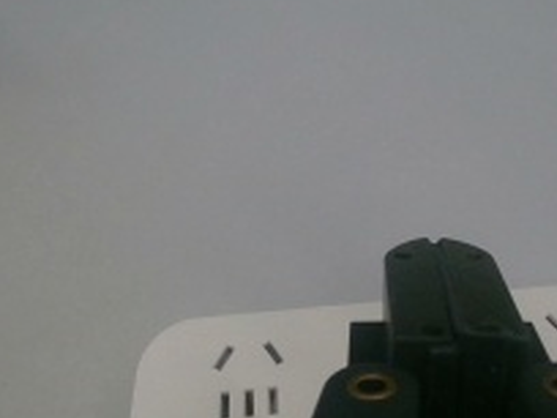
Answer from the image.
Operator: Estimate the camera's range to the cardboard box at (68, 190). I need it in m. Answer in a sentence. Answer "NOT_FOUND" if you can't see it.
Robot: NOT_FOUND
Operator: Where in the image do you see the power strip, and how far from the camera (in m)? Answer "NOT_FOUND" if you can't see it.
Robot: (244, 367), 0.166 m
